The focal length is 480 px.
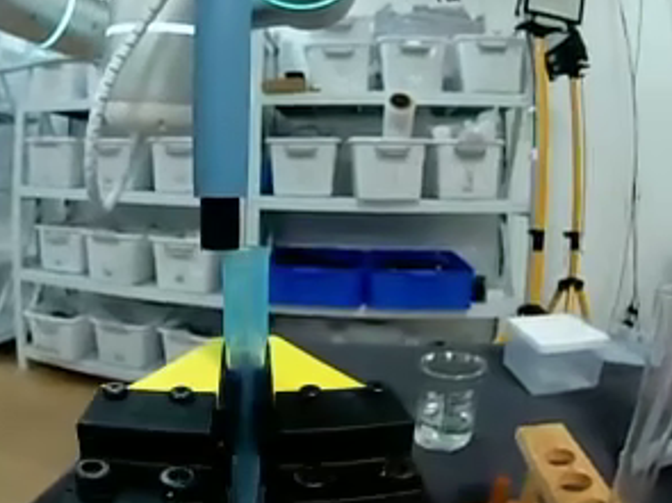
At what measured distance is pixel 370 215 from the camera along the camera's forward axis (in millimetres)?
2409

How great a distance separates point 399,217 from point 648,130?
153.2 cm

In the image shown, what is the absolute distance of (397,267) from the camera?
2.225 m

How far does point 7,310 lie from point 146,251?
107.6cm

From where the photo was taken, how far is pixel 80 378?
210.6 centimetres

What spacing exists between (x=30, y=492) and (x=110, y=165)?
1.421m

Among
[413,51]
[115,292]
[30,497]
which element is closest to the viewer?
[30,497]

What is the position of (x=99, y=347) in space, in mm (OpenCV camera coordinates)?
(-1084, 488, 2044)

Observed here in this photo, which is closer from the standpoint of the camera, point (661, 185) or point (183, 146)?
point (183, 146)

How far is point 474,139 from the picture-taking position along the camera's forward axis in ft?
5.632

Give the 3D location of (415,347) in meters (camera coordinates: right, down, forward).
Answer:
(0.128, 0.152, 0.746)

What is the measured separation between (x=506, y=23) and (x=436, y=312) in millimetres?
1543

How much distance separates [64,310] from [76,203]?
0.622 m

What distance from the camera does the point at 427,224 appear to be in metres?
2.397

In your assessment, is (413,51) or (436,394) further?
(413,51)

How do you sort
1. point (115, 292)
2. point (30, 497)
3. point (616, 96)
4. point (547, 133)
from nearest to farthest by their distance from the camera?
point (30, 497), point (547, 133), point (115, 292), point (616, 96)

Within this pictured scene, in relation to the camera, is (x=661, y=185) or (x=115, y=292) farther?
(x=661, y=185)

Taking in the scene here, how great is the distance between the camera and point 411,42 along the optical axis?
1.800 meters

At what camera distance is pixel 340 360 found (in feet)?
2.242

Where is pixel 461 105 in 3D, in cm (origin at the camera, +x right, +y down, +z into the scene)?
(50.9, -55.2, 179.5)

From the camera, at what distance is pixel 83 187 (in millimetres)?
1979

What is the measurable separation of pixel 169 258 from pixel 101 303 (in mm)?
693

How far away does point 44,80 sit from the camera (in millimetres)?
1901
